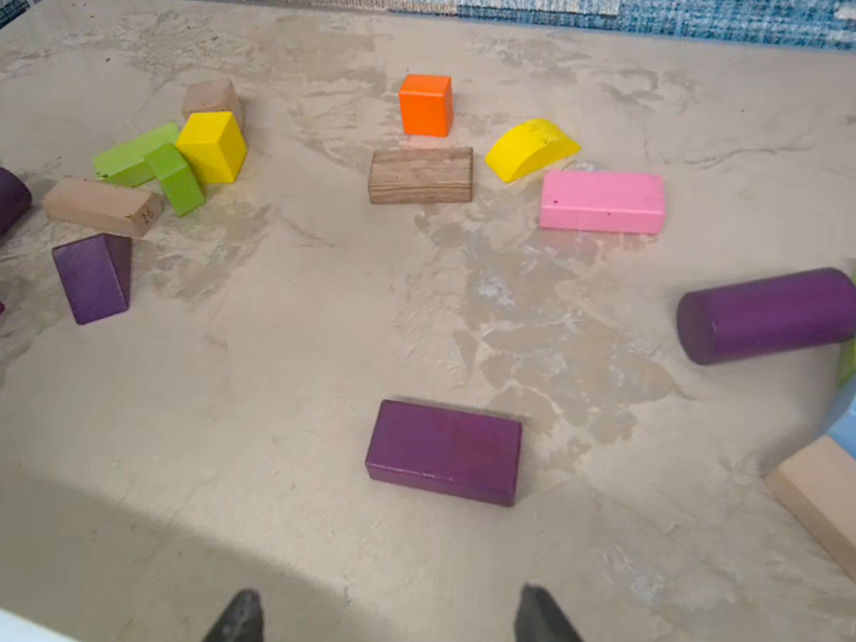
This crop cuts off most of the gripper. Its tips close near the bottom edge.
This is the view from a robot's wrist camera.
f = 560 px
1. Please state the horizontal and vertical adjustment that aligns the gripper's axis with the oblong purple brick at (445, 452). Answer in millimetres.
right 20; down 56
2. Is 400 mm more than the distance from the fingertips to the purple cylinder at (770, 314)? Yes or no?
yes
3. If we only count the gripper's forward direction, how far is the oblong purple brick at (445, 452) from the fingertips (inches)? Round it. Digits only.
4
